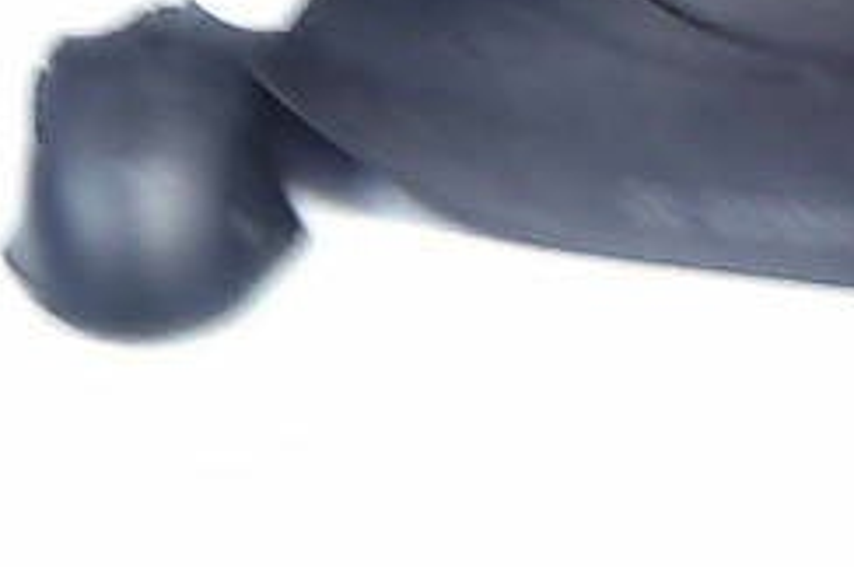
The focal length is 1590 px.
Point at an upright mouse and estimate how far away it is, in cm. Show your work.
Location: (152, 166)
Opposite edges: (20, 214), (263, 146)
Size in the image = √((263 - 20)² + (214 - 146)²) = 252 px
Real size ≈ 5.5 cm
Distance = focal length × real size / size in the image = 1590 × 5.5 / 252 = 34.7 cm
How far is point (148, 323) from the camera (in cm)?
33.1
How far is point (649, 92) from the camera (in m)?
0.40
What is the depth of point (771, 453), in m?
0.30
